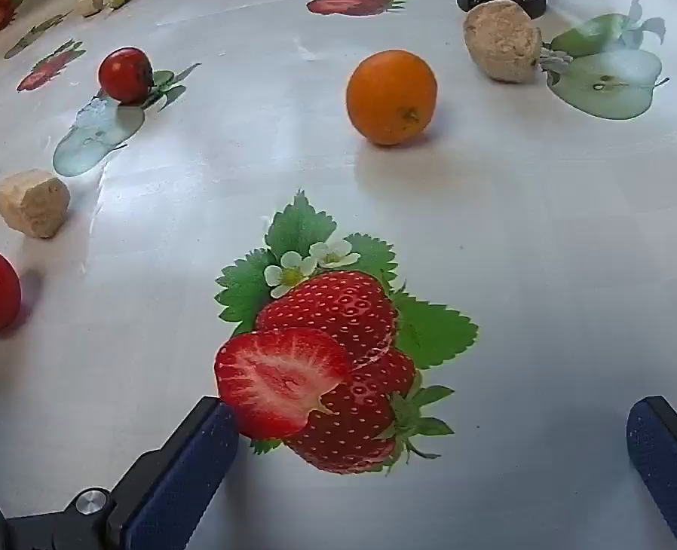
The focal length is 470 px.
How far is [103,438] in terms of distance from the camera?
4.88 inches

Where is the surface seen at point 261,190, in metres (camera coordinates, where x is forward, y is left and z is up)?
(0.172, 0.030, 0.032)

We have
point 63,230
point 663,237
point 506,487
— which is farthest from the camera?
point 63,230

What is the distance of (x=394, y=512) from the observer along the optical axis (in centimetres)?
10.1

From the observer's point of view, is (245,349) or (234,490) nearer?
(234,490)

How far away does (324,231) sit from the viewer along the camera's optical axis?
0.507 ft

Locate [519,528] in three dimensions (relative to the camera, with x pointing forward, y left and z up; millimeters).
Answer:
(92, -40, -61)

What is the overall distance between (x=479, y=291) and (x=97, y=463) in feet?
0.421

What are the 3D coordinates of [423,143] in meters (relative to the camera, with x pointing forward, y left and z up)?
(0.174, -0.032, 0.051)

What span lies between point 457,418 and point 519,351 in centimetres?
2.6

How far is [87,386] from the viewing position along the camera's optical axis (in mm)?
135

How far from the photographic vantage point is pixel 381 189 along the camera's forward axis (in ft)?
0.533

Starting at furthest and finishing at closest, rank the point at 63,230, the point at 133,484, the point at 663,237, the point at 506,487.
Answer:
the point at 63,230 > the point at 663,237 > the point at 506,487 > the point at 133,484

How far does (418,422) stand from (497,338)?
3.3 cm

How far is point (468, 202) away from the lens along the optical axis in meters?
0.153

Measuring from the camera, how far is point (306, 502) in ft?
0.347

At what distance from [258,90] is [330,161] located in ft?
0.244

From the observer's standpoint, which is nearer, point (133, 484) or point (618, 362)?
point (133, 484)

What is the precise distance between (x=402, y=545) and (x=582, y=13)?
28.1 cm

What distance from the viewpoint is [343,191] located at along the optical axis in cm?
16.4

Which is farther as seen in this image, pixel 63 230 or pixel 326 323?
pixel 63 230

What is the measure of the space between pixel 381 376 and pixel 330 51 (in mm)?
185

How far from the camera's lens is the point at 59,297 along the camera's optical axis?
0.524 feet
